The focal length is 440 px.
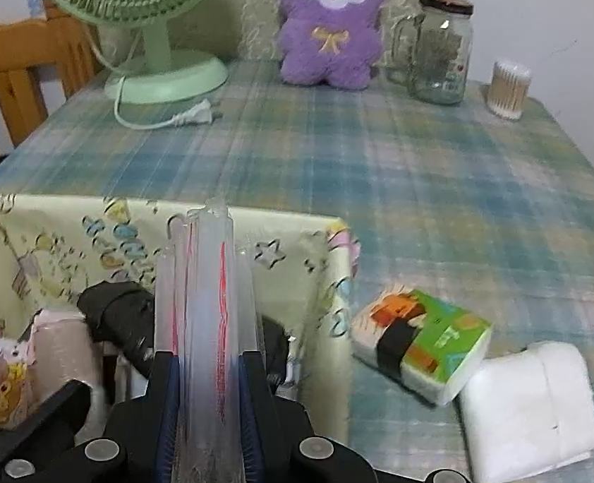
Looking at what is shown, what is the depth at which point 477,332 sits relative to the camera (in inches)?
8.73

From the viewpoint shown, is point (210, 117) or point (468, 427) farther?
point (210, 117)

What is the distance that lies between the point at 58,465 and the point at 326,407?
0.084 m

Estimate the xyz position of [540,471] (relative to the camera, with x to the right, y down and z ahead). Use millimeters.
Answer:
(142, 121, 189)

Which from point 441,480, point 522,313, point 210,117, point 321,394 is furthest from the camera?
point 210,117

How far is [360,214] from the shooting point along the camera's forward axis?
356 millimetres

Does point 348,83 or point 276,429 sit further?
point 348,83

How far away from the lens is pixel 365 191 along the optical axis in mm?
382

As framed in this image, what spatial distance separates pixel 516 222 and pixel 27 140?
53.6cm

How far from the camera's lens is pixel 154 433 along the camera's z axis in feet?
0.261

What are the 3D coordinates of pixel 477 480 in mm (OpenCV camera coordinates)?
(101, 121, 190)

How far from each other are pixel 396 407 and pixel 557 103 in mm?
661

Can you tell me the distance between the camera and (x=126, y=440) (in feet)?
0.257

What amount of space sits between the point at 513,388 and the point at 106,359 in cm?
21.4

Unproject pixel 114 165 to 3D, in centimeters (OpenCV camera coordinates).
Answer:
(-17.7, -7.7, 39.8)

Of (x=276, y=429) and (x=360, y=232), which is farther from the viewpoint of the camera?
(x=360, y=232)

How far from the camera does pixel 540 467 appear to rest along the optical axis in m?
0.188

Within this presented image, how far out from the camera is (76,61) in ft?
1.950

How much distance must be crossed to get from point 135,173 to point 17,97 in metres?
0.483

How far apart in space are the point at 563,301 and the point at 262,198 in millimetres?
265

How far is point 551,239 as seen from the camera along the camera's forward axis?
1.148ft

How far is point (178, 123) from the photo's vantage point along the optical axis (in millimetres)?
457

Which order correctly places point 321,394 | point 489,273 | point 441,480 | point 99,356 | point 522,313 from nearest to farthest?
point 441,480, point 321,394, point 99,356, point 522,313, point 489,273
